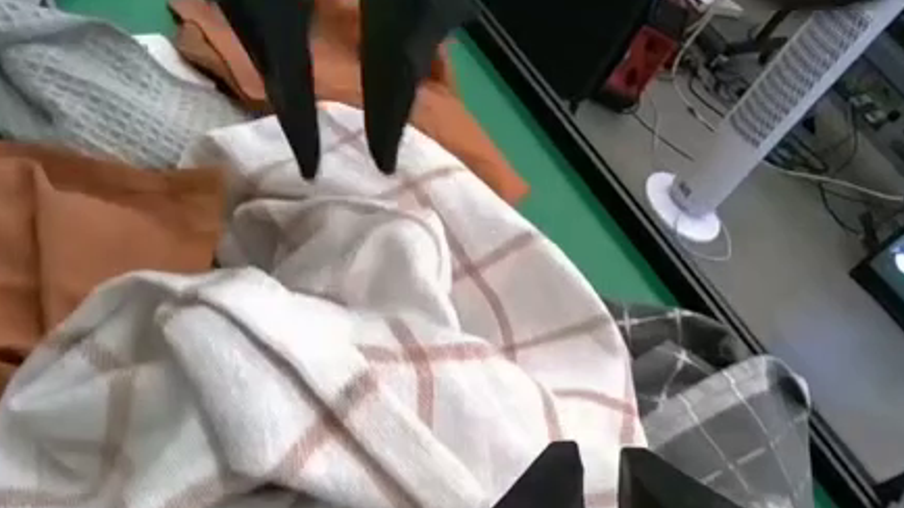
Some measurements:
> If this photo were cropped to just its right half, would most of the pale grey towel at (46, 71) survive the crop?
no
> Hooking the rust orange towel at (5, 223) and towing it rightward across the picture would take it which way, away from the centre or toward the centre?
toward the centre
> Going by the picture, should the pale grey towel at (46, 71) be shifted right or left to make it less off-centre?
right
